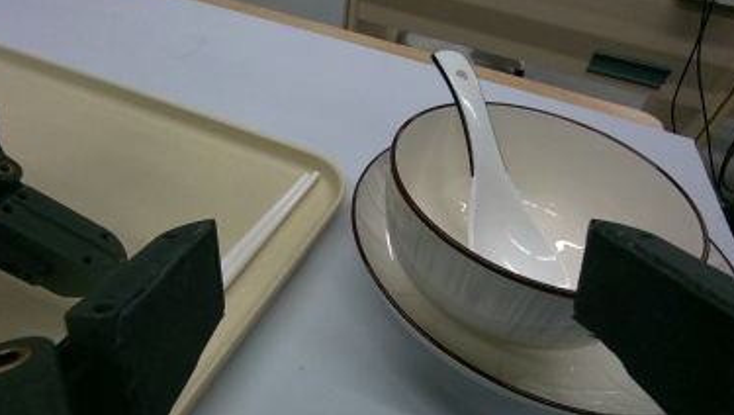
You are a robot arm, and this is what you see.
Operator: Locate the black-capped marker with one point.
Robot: Not in frame
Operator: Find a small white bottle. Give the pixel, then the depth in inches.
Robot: Not visible
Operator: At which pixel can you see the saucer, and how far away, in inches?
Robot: <535, 380>, 5.6 inches
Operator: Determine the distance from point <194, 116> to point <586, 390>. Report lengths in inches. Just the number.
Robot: 10.2
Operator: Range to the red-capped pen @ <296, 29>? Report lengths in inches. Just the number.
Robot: No red-capped pen visible
